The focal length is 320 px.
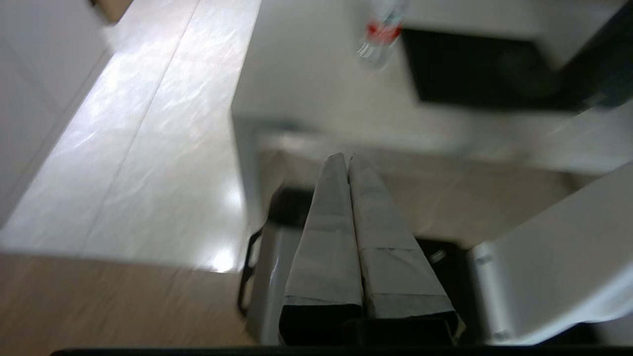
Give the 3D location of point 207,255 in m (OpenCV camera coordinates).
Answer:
(-0.428, 0.295, 1.265)

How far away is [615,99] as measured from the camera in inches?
26.10

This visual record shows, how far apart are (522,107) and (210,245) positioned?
1135 millimetres

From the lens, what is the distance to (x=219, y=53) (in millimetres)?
1929

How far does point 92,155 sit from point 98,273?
580 millimetres

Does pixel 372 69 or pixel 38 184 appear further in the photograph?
pixel 38 184

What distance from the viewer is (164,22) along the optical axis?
2.038 metres

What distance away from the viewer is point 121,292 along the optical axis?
1.163m

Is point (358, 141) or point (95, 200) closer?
point (358, 141)

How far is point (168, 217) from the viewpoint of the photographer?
133.5cm

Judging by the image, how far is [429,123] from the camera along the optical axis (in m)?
0.610

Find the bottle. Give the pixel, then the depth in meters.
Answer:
(380, 34), 0.610 meters

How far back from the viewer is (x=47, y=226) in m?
1.269

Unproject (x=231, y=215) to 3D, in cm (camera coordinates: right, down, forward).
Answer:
(-36.0, 14.6, 137.1)

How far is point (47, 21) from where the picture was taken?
1373 millimetres

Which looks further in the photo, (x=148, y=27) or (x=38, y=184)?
(x=148, y=27)

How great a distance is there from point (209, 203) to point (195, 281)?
0.334m

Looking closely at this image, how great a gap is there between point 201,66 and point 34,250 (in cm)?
119.3
